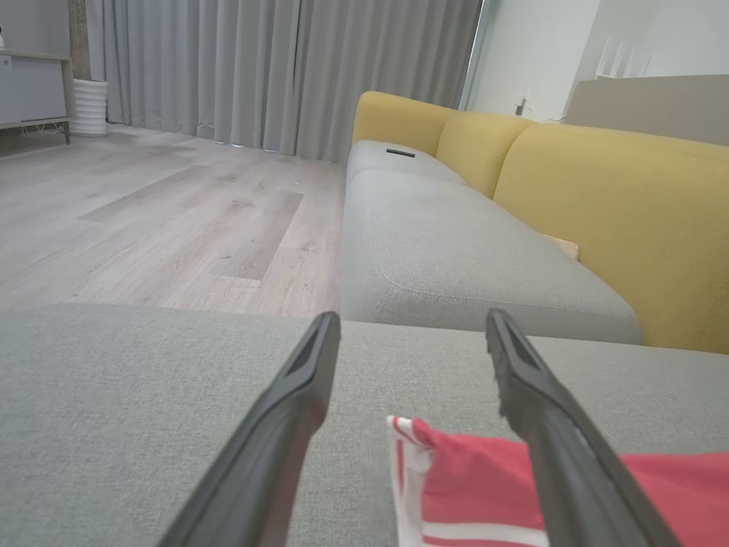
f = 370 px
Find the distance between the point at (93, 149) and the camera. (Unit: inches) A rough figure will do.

The depth is 99 inches.

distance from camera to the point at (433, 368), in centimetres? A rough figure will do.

I'd say 35 centimetres.

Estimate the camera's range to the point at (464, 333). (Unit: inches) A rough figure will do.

About 17 inches.

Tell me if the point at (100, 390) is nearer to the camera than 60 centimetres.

yes

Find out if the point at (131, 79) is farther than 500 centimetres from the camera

no

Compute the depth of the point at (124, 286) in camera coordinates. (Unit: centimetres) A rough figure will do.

The camera is 111 centimetres from the point at (124, 286).

